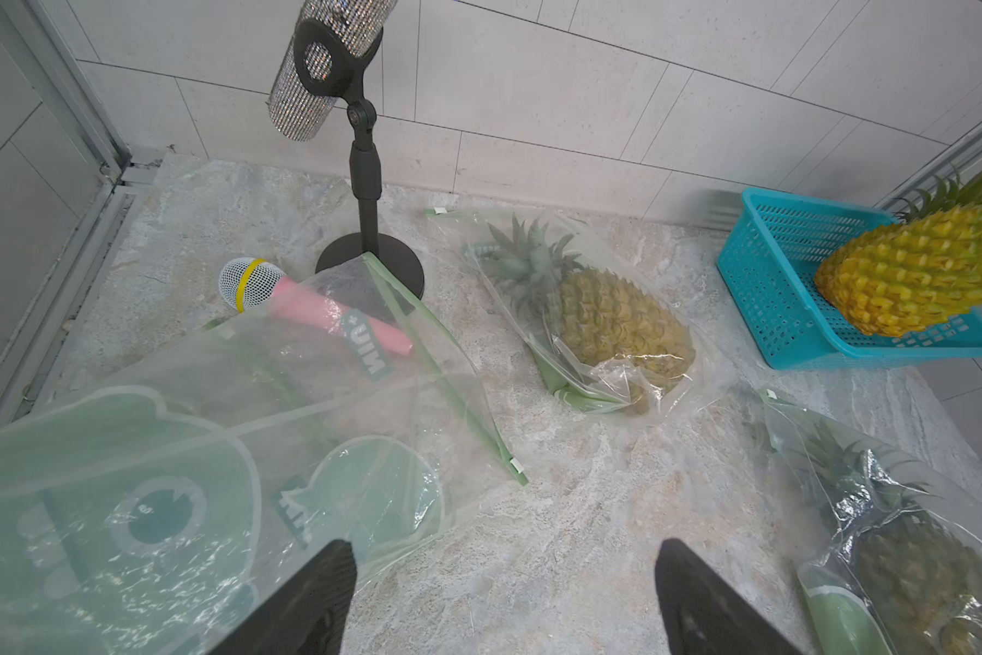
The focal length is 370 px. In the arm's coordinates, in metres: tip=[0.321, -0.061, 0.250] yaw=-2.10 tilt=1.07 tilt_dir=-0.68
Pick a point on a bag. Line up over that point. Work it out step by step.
Bag: at (623, 358)
Where the gripper would land: (430, 584)
Error right in the image ≈ 0.137 m
Error up in the image ≈ 0.151 m
Image right, in the arm's axes = (cos(yaw), sin(yaw)) = (cos(-2.10), sin(-2.10)) = (-0.505, -0.863)
Image up, in the arm's axes = (-sin(yaw), cos(yaw)) = (0.863, -0.505)
Move = error right * image right + error up * image up = 0.137 * (-0.505, -0.863) + 0.151 * (0.863, -0.505) = (0.061, -0.194) m
Goal = tip + move = (0.321, -0.061) + (0.061, -0.194) = (0.382, -0.255) m
Length of the move = sqrt(0.061^2 + (-0.194)^2) = 0.203 m
Lined up already (within 0.02 m)? 0.203 >= 0.02, so no
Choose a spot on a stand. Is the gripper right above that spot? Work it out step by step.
Stand: at (343, 80)
Where the gripper would land: (430, 584)
Error right in the image ≈ -0.104 m
Error up in the image ≈ 0.263 m
Image right, in the arm's axes = (cos(yaw), sin(yaw)) = (cos(-2.10), sin(-2.10)) = (-0.505, -0.863)
Image up, in the arm's axes = (-sin(yaw), cos(yaw)) = (0.863, -0.505)
Move = error right * image right + error up * image up = -0.104 * (-0.505, -0.863) + 0.263 * (0.863, -0.505) = (0.279, -0.043) m
Goal = tip + move = (0.321, -0.061) + (0.279, -0.043) = (0.600, -0.104) m
Length of the move = sqrt(0.279^2 + (-0.043)^2) = 0.282 m
Lined up (within 0.02 m)? 0.282 >= 0.02, so no
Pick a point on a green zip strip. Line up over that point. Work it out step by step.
Green zip strip: at (379, 274)
Where the gripper would land: (430, 584)
Error right in the image ≈ -0.081 m
Error up in the image ≈ 0.246 m
Image right, in the arm's axes = (cos(yaw), sin(yaw)) = (cos(-2.10), sin(-2.10)) = (-0.505, -0.863)
Image up, in the arm's axes = (-sin(yaw), cos(yaw)) = (0.863, -0.505)
Move = error right * image right + error up * image up = -0.081 * (-0.505, -0.863) + 0.246 * (0.863, -0.505) = (0.253, -0.054) m
Goal = tip + move = (0.321, -0.061) + (0.253, -0.054) = (0.574, -0.115) m
Length of the move = sqrt(0.253^2 + (-0.054)^2) = 0.259 m
Lined up already (within 0.02 m)? 0.259 >= 0.02, so no
